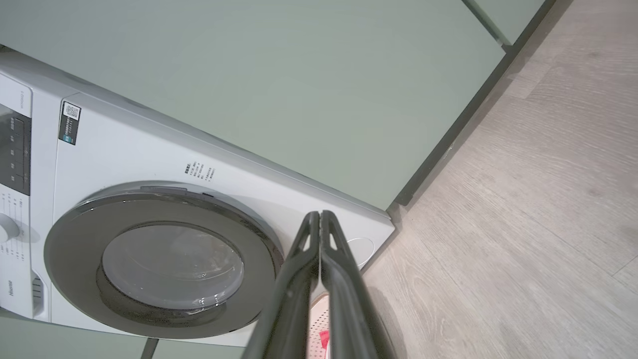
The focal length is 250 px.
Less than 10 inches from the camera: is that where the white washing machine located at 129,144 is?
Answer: No
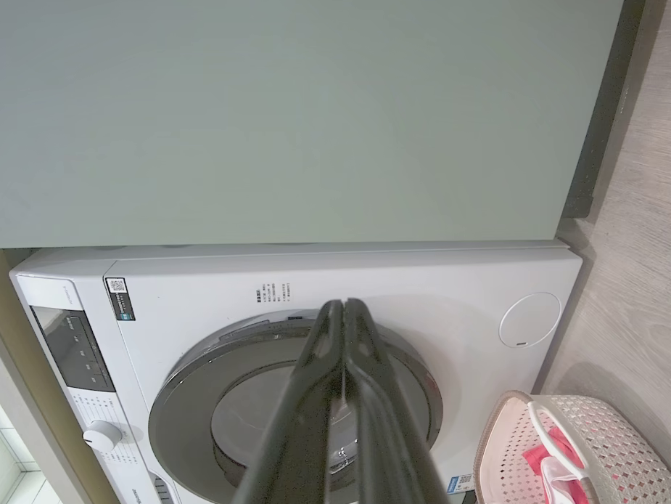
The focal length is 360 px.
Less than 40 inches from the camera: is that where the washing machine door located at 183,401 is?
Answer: Yes
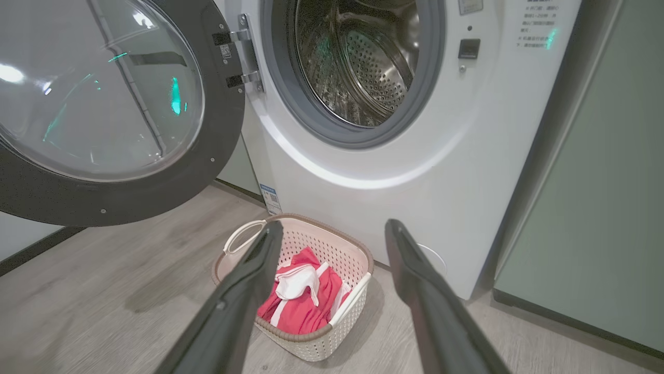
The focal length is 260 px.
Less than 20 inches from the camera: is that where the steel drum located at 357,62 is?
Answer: No
